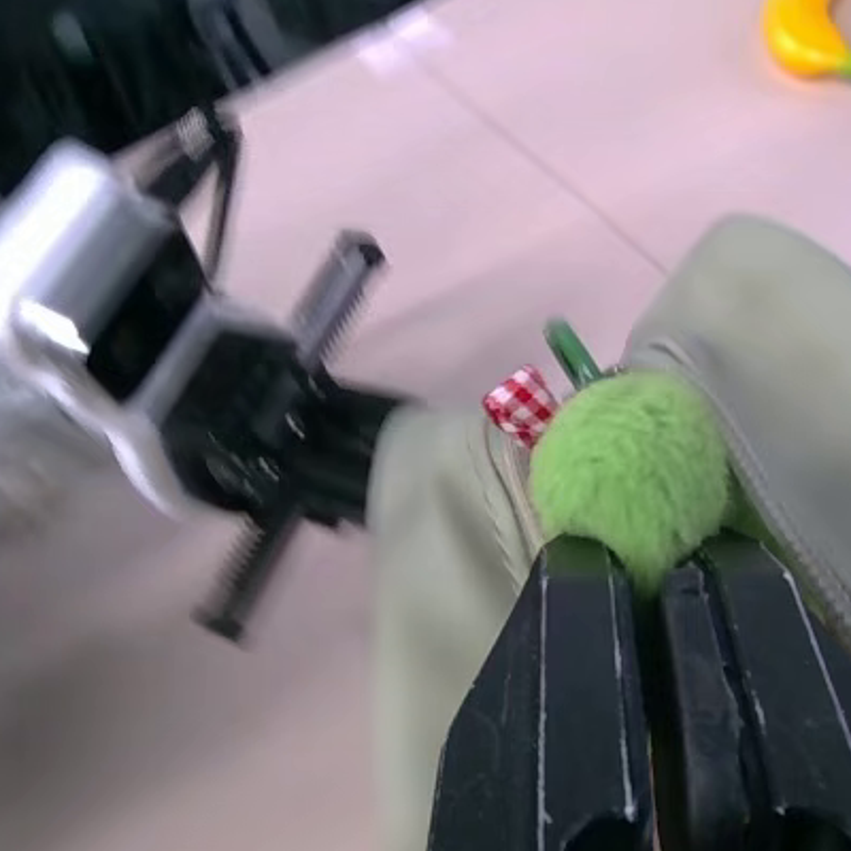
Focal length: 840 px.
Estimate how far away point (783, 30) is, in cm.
41.2
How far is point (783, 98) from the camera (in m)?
0.408
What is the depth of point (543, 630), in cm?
7.1
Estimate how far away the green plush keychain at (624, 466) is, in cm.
9.3
